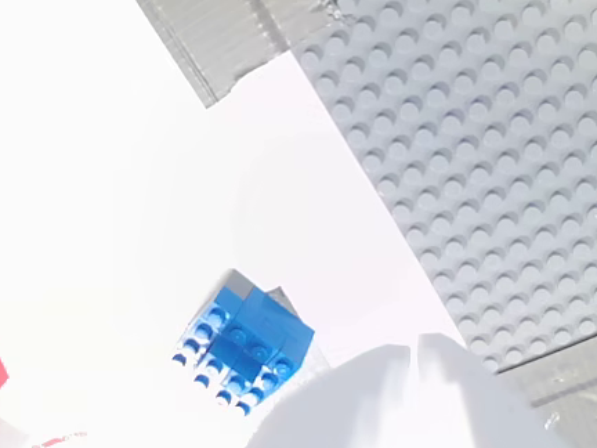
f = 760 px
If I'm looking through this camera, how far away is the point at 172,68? 21.2 cm
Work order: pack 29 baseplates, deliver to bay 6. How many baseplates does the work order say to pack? 29 baseplates
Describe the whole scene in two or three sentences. A bright white surface holds a small cluster of blue studded toy bricks near the bottom. A grey studded baseplate fills the upper right, with strips of silvery tape at its edges. Pale, blurry gripper fingers reach in from the bottom, and a bit of red shows at the left edge.
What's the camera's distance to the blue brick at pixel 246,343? 22.1 cm
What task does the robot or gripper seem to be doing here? Building with toy bricks
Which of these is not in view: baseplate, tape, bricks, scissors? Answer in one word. Scissors
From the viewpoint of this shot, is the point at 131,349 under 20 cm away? no
